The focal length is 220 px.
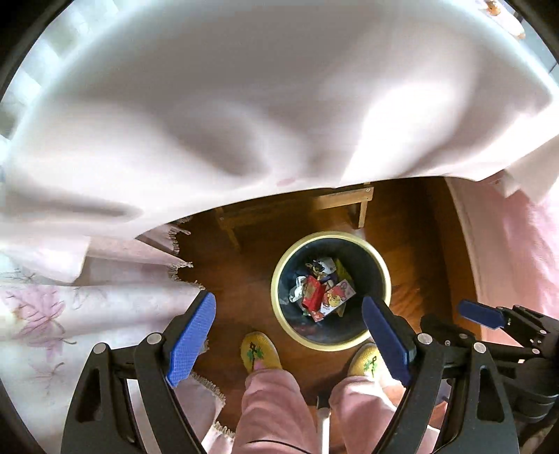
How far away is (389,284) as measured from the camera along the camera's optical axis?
0.369 m

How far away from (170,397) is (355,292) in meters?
0.498

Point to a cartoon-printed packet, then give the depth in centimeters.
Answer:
(337, 295), 51.0 centimeters

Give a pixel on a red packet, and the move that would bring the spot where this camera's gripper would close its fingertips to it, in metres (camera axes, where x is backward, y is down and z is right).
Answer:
(313, 291), offset (-0.390, 0.102, 0.062)

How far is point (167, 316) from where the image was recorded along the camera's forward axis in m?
0.411

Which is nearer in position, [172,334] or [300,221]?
[172,334]

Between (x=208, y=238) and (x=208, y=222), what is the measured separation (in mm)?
50

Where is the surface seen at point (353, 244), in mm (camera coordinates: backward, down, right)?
(-406, 16, 127)

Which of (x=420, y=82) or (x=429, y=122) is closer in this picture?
(x=420, y=82)

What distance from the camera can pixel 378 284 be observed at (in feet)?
1.298

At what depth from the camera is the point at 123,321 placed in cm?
28.6

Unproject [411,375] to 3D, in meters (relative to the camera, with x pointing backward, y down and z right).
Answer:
(-0.058, 0.051, 0.045)

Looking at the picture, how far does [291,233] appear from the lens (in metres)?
0.631

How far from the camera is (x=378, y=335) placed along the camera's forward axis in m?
0.089

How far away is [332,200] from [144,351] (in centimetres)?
48.7

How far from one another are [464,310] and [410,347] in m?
0.139

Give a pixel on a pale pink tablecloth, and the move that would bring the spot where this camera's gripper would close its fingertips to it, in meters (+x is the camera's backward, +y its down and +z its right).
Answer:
(245, 104), offset (0.074, -0.075, -0.013)

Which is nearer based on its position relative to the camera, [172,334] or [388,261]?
[172,334]

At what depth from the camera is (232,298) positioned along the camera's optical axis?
603 mm

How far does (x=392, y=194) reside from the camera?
64.2 centimetres
